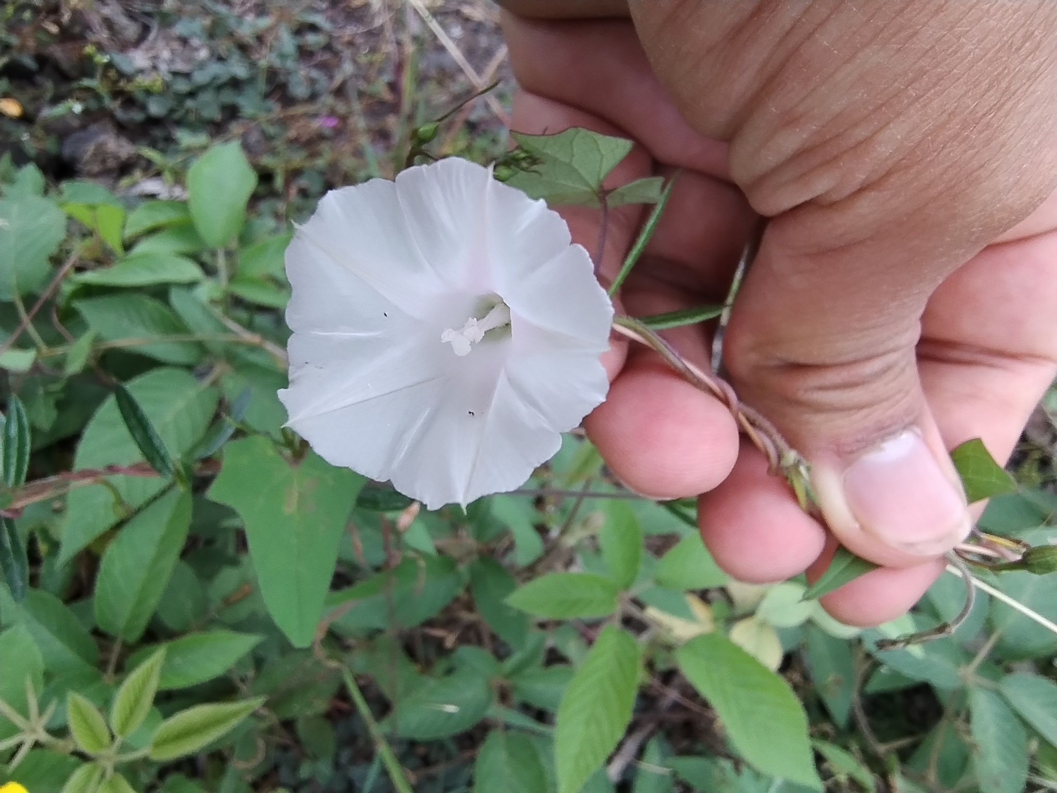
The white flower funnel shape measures 53 mm across.
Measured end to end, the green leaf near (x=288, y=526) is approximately 38 mm.
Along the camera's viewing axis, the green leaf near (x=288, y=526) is 198 mm out.
